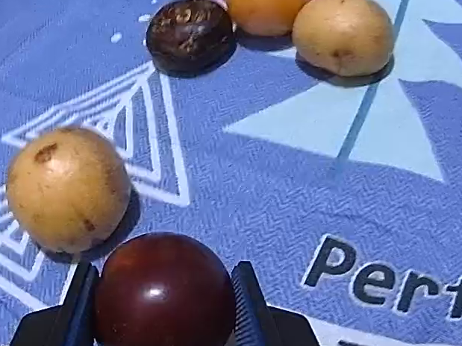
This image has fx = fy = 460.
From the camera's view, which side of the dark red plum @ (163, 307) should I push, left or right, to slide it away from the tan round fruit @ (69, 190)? left
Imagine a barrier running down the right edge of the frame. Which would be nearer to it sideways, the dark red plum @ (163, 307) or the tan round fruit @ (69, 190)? the dark red plum
